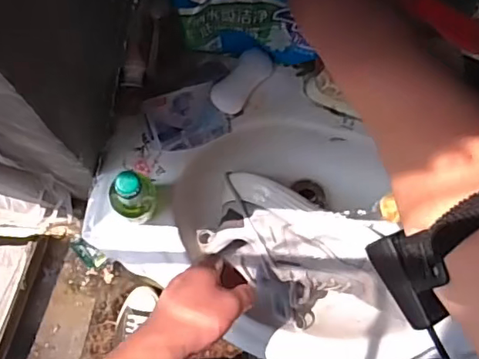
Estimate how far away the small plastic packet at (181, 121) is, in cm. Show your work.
Opposite edges: (150, 139), (223, 113)
Actual size ≈ 9.5 cm
Apparent size = √((223 - 150)² + (139 - 113)²) = 77 px
Focal length ≈ 540 px
Depth = focal length × actual size / apparent size = 540 × 9.5 / 77 = 66.6 cm
